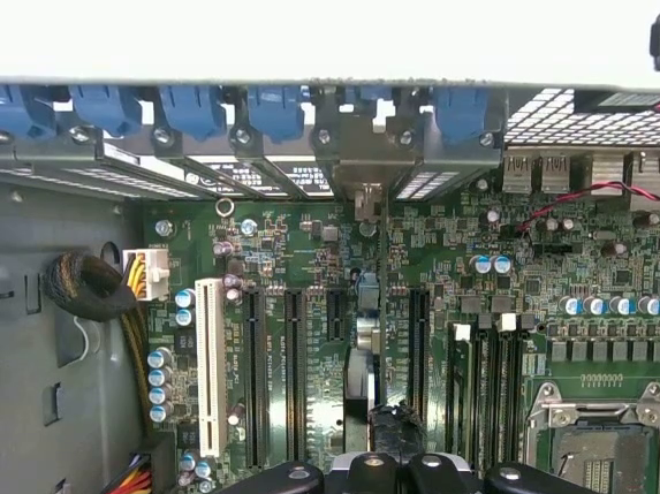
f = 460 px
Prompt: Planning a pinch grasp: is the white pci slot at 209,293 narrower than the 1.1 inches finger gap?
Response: yes

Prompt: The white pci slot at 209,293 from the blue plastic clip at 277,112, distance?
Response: about 5.1 inches

